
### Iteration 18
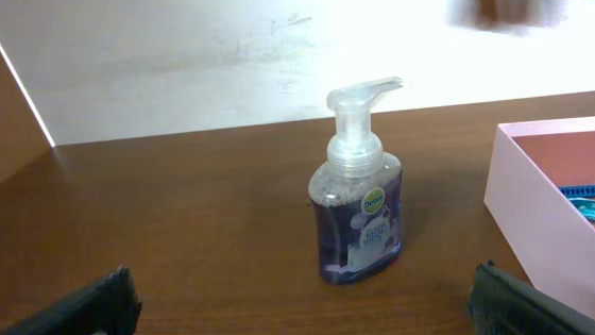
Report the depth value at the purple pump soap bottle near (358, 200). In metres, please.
0.257m
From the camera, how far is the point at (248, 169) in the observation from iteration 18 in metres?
0.508m
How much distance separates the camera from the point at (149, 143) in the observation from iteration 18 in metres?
0.646m

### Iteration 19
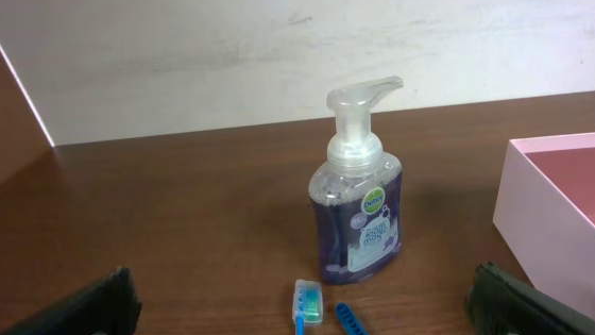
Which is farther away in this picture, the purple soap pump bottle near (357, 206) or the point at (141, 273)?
the point at (141, 273)
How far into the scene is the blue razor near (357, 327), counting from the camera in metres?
0.257m
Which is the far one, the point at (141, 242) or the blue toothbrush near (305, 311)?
the point at (141, 242)

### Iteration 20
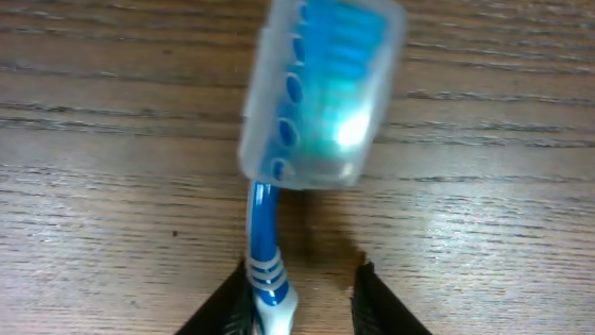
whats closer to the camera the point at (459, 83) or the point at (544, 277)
the point at (459, 83)
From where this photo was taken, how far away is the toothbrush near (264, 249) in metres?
0.084m
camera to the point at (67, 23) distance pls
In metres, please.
0.065m

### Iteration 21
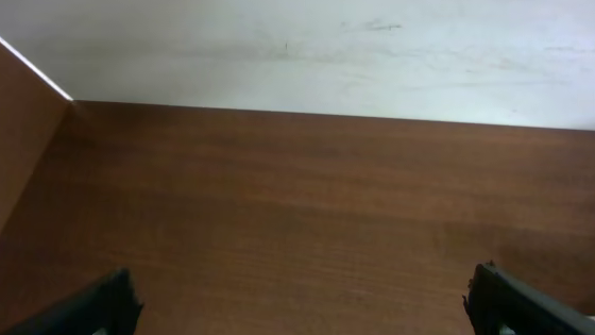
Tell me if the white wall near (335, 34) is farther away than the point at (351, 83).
no
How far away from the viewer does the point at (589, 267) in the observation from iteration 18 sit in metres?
0.204m
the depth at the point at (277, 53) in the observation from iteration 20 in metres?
0.065m
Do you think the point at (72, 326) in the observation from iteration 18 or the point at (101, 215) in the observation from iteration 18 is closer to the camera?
the point at (72, 326) in the observation from iteration 18
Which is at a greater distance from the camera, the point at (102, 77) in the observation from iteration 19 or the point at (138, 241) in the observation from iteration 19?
the point at (102, 77) in the observation from iteration 19
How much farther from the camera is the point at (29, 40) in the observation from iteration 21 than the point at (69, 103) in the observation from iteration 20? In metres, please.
0.420m
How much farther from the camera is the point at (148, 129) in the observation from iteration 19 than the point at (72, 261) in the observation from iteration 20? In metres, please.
0.575m
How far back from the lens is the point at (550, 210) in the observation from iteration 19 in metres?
0.252m
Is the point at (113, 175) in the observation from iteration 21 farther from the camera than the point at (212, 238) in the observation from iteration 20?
yes
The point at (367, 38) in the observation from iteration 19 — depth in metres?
0.553m
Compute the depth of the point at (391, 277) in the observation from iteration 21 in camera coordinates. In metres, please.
0.414m
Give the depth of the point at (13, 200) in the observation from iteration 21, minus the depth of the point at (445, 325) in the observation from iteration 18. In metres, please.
0.282m
